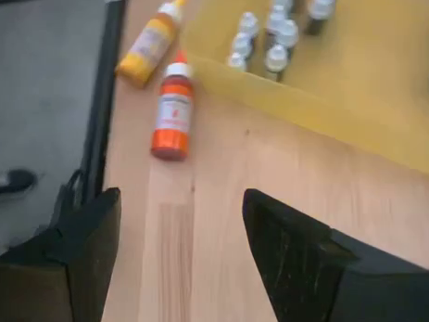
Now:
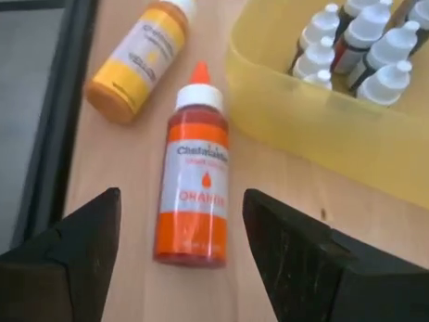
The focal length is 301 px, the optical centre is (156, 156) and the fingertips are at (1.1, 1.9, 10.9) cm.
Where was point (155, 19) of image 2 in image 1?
[154, 26]
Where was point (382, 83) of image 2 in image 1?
[271, 57]
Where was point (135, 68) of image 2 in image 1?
[144, 56]
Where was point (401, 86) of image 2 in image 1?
[281, 58]
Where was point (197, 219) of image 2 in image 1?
[171, 132]
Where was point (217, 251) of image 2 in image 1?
[181, 147]
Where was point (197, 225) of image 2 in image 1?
[171, 134]
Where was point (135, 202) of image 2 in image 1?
[146, 130]
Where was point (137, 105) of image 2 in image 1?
[146, 76]
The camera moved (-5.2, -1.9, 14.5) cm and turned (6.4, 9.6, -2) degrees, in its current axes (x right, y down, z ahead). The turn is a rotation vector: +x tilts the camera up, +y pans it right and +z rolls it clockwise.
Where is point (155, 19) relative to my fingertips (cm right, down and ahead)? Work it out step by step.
Match in image 1: (154, 26)
Lens distortion: small
Corrected for the turn = (154, 26) rotated by (-6.4, -9.6, 2) degrees = (108, 62)
Shift in x = 108 - 155 = -47 px
Pixels from centre = 108 - 156 = -48 px
Depth = (focal length * move right - pixels from centre * move ahead) / shift = (301 * (-5.2) - (-48) * 14.5) / (-47) = (-1565.2 - (-696)) / (-47) = -869.2 / (-47) = 18.5 cm
Right of the camera = (x - centre x) * depth / focal length = (155 - 156) * 18.5 / 301 = -0.1 cm
Down from the camera = (y - centre y) * depth / focal length = (19 - 156) * 18.5 / 301 = -8.4 cm
From the fingertips = (right, down, depth) - fingertips = (-0.1, -8.4, 18.5) - (1.1, 1.9, 10.9) = (-1.2, -10.3, 7.6) cm
Between the fingers? no
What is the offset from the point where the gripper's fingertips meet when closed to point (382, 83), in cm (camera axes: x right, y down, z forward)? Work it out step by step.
Match in image 1: (271, 57)
Lens distortion: small
Corrected for the turn = (271, 57) rotated by (-6.4, -9.6, 2) degrees = (216, 100)
Shift in x = 216 - 382 = -166 px
Pixels from centre = 216 - 156 = 60 px
Depth = (focal length * move right - pixels from centre * move ahead) / shift = (301 * (-5.2) - 60 * 14.5) / (-166) = (-1565.2 - 870) / (-166) = -2435.2 / (-166) = 14.7 cm
Right of the camera ≈ 11.2 cm
Down from the camera ≈ -3.6 cm
From the fingertips = (right, down, depth) - fingertips = (11.2, -3.6, 14.7) - (1.1, 1.9, 10.9) = (10.1, -5.5, 3.8) cm
Between the fingers? no
